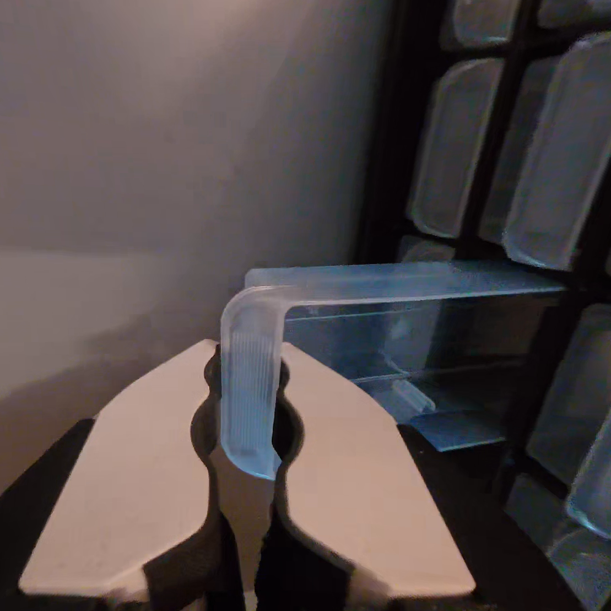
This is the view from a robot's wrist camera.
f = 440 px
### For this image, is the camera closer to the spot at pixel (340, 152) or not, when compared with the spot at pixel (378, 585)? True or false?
False.

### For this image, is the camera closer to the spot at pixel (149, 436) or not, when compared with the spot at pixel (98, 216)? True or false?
True.

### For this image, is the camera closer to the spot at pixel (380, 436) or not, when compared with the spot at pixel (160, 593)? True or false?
False.

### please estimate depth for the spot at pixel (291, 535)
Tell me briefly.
Close to 67 mm.

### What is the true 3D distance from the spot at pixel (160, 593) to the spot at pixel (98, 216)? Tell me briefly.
Straight line: 159 mm.

